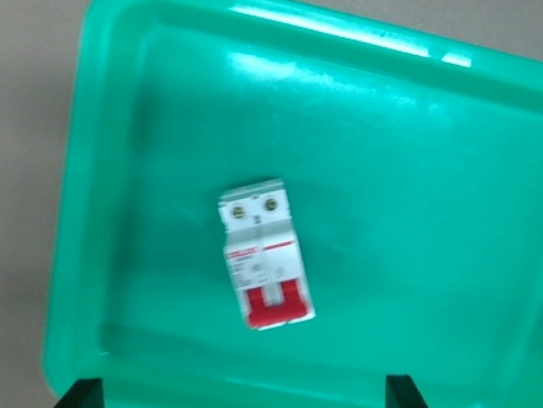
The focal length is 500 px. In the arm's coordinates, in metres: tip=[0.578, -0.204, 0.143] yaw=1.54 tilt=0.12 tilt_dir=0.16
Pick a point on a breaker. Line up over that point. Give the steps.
Breaker: pixel (265, 255)
Going straight down, the gripper lands at: (250, 279)
Error right in the image ≈ 0.009 m
Error up in the image ≈ 0.012 m
Image right, in the arm's axes = (cos(yaw), sin(yaw)) = (cos(1.54), sin(1.54)) = (0.031, 1.000)
Image up, in the arm's axes = (-sin(yaw), cos(yaw)) = (-1.000, 0.031)
Move = error right × image right + error up × image up = 0.009 × (0.031, 1.000) + 0.012 × (-1.000, 0.031) = (-0.012, 0.009) m
Goal = tip + move = (0.578, -0.204) + (-0.012, 0.009) = (0.566, -0.195) m
Distance to move = √((-0.012)² + 0.009²) = 0.015 m
Lined up already (within 0.02 m)? 0.015 < 0.02, so yes
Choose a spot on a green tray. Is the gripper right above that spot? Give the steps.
Green tray: pixel (96, 320)
Going straight down, the gripper lands at: (250, 279)
Error right in the image ≈ -0.103 m
Error up in the image ≈ -0.050 m
Image right, in the arm's axes = (cos(yaw), sin(yaw)) = (cos(1.54), sin(1.54)) = (0.031, 1.000)
Image up, in the arm's axes = (-sin(yaw), cos(yaw)) = (-1.000, 0.031)
Move = error right × image right + error up × image up = -0.103 × (0.031, 1.000) + (-0.050) × (-1.000, 0.031) = (0.047, -0.105) m
Goal = tip + move = (0.578, -0.204) + (0.047, -0.105) = (0.625, -0.309) m
Distance to move = √(0.047² + (-0.105)²) = 0.115 m
Lined up (within 0.02 m)? 0.115 ≥ 0.02, so no
